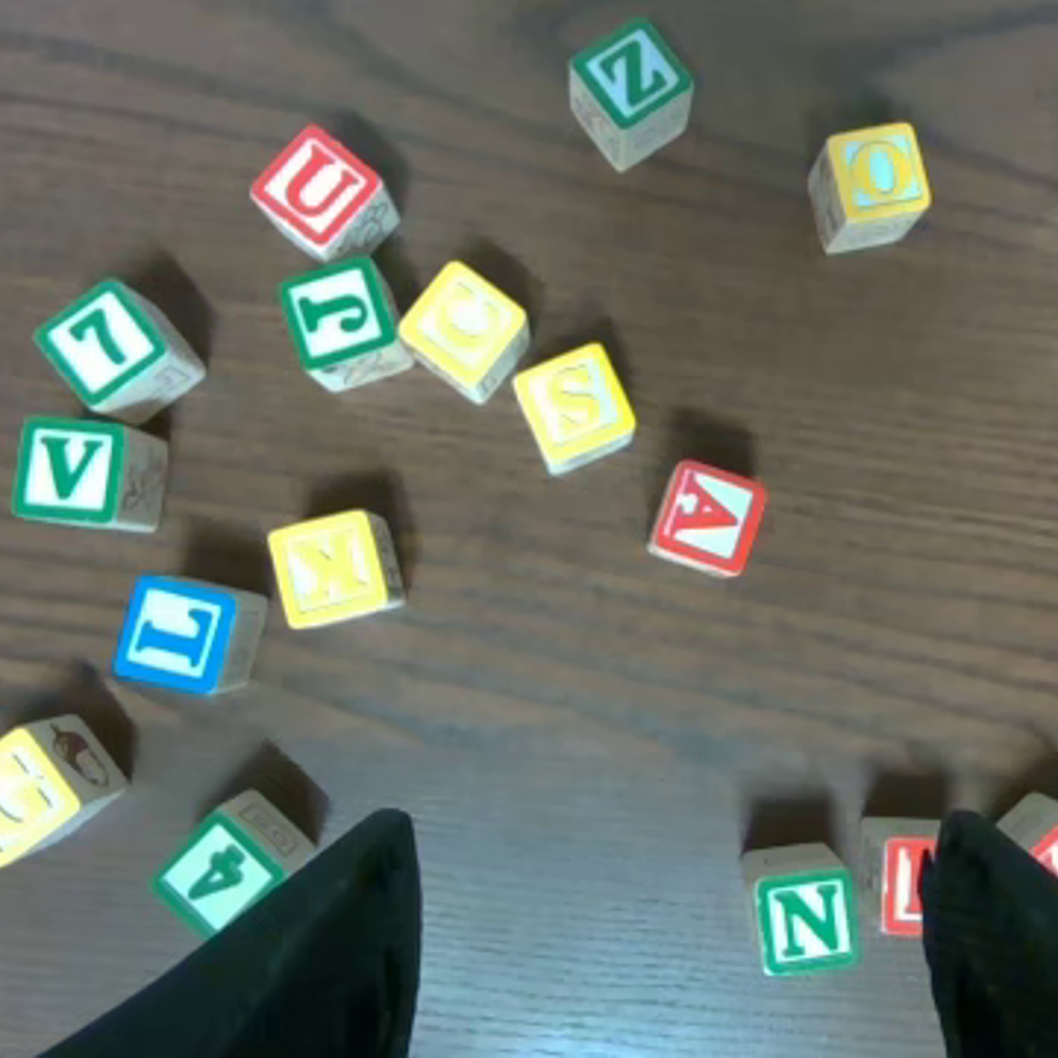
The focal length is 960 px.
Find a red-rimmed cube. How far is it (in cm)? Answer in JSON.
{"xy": [706, 524], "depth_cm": 29.5}
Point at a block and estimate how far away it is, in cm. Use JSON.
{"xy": [42, 780], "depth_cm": 27.4}
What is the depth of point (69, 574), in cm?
30.8
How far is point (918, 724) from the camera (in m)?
0.326
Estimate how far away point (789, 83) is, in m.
0.339
